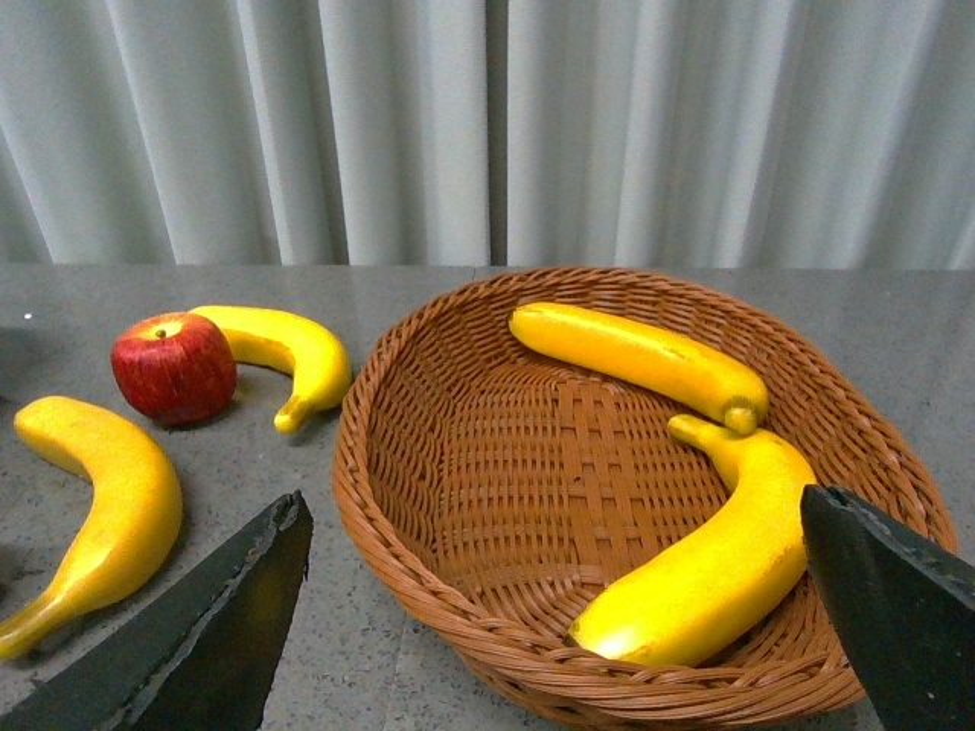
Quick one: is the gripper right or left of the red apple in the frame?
right
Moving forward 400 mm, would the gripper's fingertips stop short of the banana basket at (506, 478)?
nope
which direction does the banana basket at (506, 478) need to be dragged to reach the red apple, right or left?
left
